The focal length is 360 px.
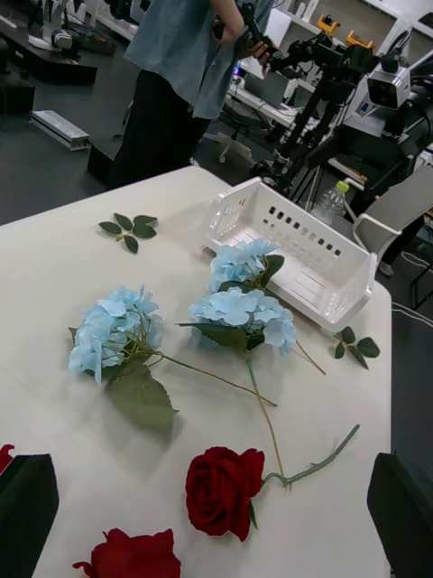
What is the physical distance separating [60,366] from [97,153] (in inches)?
83.82

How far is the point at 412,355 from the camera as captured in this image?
241.1 centimetres

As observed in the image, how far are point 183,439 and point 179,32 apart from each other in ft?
4.085

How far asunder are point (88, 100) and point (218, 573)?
12.253 feet

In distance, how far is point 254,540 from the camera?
385 mm

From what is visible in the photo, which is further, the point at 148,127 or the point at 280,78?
the point at 280,78

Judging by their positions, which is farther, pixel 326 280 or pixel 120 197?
pixel 326 280

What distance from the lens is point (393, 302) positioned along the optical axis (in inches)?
113.29

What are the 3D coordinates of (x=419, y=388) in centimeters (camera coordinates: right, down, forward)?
(125.8, 61.1, 214.9)

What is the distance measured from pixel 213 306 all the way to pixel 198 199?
20.23 inches

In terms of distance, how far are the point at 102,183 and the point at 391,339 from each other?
2.019 metres

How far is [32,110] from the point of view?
8.676 ft

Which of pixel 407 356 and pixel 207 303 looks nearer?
pixel 207 303

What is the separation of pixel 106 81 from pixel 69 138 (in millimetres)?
1938

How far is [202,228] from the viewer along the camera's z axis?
2.475ft

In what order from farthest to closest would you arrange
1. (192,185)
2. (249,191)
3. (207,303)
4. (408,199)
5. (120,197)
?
(408,199), (192,185), (249,191), (120,197), (207,303)

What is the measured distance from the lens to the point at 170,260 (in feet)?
2.301

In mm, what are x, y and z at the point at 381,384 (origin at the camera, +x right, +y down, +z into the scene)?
(329, 188, 695)

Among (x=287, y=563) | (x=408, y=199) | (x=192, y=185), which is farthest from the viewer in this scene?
(x=408, y=199)

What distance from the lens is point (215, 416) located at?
480mm

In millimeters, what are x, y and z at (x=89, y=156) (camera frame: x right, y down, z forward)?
(-818, -869, 2308)

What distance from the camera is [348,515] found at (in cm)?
45.4

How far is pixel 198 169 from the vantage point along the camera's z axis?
112.1cm
